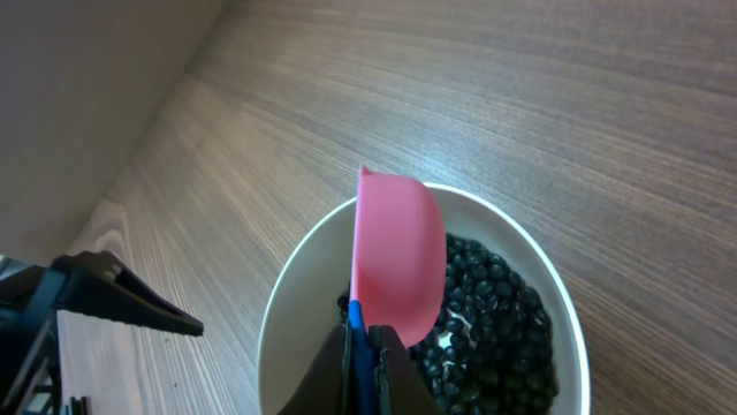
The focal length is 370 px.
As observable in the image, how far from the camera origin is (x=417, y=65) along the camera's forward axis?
371 mm

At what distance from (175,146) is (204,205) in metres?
0.20

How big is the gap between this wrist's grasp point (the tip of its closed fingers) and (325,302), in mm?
155

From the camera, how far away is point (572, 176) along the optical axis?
0.817ft

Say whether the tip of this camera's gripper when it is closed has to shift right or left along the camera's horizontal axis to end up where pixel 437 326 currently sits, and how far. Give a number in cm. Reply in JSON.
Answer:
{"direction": "right", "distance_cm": 4.2}

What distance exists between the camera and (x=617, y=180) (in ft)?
0.76

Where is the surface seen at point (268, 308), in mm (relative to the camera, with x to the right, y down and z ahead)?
(-57, 61, 223)

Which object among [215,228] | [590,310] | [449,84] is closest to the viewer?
[590,310]

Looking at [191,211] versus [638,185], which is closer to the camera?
[638,185]

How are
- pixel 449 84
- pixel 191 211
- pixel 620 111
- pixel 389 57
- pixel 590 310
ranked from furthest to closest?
1. pixel 191 211
2. pixel 389 57
3. pixel 449 84
4. pixel 620 111
5. pixel 590 310

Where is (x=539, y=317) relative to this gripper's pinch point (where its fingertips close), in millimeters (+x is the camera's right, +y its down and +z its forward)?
(88, 20, 91)

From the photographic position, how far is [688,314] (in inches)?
7.57

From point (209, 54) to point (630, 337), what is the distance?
29.94 inches

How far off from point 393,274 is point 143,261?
562 mm

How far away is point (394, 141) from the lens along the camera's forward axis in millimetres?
353

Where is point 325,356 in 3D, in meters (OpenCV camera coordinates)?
(-0.008, 0.030, 0.074)

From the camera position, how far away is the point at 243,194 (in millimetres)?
466

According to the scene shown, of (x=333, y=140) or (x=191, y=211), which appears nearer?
(x=333, y=140)

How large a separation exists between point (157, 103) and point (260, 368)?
2.329ft

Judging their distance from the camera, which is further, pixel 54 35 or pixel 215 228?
pixel 54 35

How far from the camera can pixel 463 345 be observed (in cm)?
20.0

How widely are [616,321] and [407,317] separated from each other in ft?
0.51

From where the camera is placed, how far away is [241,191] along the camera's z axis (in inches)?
18.57

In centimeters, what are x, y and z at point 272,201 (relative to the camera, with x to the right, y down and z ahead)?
(-10.6, -0.7, 42.8)

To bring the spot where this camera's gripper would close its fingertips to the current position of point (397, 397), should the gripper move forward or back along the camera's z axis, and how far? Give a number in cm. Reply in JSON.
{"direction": "back", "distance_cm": 3.5}

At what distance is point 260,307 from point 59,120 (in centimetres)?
58.8

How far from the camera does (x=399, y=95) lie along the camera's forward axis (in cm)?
37.1
